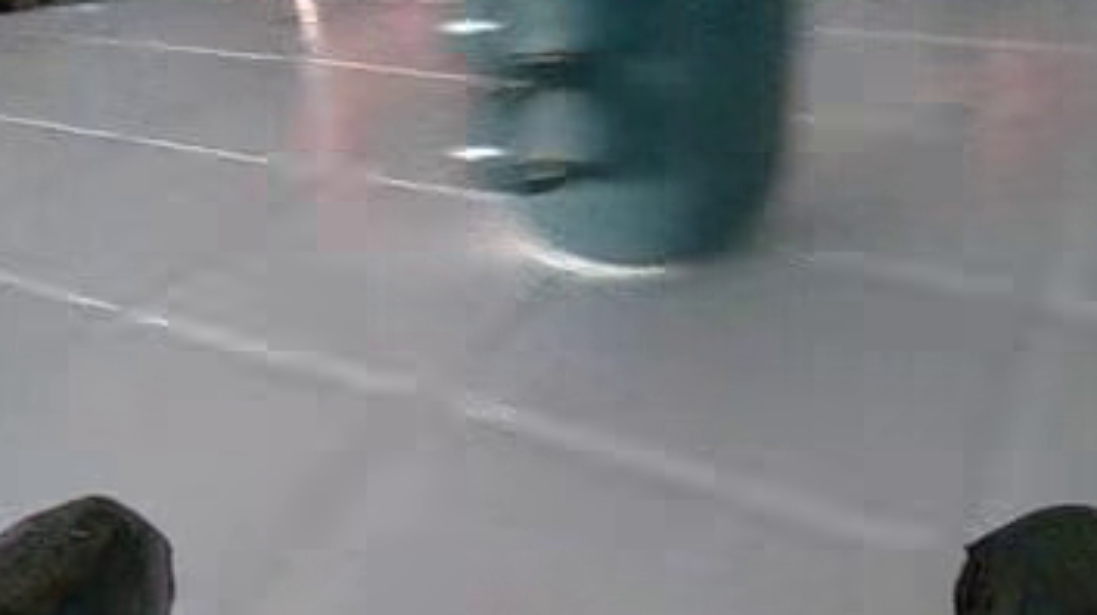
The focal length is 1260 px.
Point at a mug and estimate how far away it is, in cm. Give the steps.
Location: (629, 20)
Edge pixels: (466, 11), (789, 58)
Size in pixels = √((789 − 466)² + (58 − 11)²) = 326 px
Physical size ≈ 7.2 cm
Depth = focal length × physical size ÷ size in pixels = 1260 × 7.2 ÷ 326 = 27.8 cm
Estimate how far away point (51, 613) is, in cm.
8.0
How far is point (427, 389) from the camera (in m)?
0.26
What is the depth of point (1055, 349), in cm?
24.7
